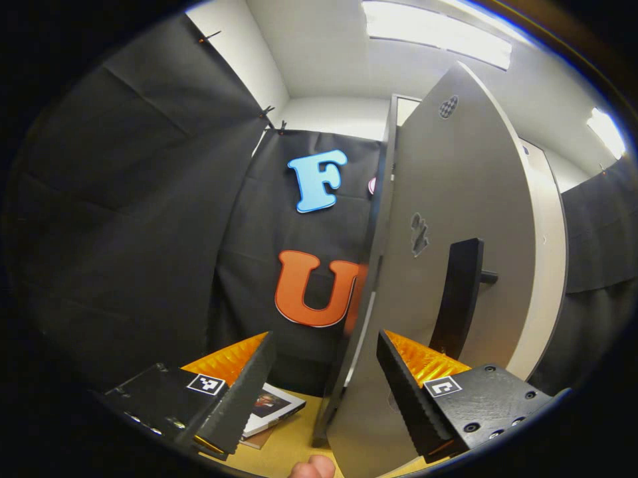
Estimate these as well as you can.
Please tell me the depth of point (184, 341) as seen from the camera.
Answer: 52.1 cm
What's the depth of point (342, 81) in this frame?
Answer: 139.3 cm
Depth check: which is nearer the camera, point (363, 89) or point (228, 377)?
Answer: point (228, 377)
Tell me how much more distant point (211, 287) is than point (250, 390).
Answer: 59.4 cm
